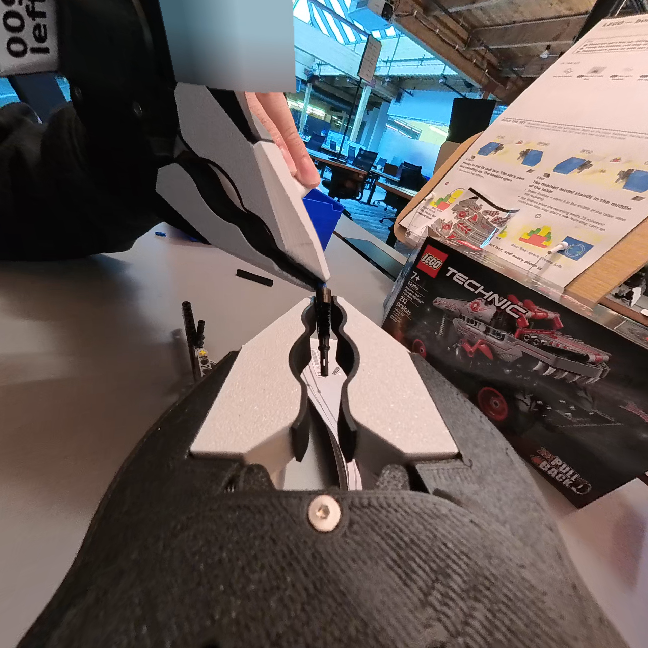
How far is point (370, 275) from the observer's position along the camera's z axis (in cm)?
56.1

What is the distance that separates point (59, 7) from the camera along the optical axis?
11.6 centimetres

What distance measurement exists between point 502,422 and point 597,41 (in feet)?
1.997

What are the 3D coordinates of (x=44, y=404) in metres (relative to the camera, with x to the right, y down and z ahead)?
(-0.187, 0.054, 0.182)

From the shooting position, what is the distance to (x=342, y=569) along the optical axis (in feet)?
0.141

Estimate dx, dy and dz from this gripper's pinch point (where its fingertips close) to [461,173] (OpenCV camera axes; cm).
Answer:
(24.0, -25.0, 32.4)

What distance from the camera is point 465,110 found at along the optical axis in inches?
65.21

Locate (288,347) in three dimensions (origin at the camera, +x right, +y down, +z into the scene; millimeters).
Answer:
(-12, 8, 96)

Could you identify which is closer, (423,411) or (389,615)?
(389,615)

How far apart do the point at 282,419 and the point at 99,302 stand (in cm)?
29.9

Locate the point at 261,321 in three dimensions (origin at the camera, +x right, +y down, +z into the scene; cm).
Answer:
(-7.6, -0.3, 32.7)

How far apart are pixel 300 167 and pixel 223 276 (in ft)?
0.883

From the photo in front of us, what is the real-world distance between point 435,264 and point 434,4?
699.6 cm

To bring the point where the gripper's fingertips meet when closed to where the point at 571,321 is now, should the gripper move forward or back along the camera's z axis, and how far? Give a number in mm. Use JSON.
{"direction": "forward", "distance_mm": 75}

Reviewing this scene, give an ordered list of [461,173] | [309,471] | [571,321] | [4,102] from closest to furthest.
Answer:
1. [309,471]
2. [571,321]
3. [461,173]
4. [4,102]

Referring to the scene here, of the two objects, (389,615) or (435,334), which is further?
(435,334)

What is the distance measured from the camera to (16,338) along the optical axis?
21.4 cm

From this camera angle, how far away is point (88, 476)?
157mm

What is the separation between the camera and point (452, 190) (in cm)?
47.6

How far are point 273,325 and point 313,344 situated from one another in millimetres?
206

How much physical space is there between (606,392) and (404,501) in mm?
266

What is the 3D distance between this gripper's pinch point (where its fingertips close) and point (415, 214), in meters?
0.412

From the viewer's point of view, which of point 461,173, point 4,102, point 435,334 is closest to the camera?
point 435,334

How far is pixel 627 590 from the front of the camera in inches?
7.61

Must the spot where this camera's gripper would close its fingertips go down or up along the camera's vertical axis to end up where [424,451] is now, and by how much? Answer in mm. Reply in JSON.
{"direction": "down", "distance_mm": 44}

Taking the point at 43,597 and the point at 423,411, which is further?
the point at 43,597

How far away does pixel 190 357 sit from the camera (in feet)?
0.769
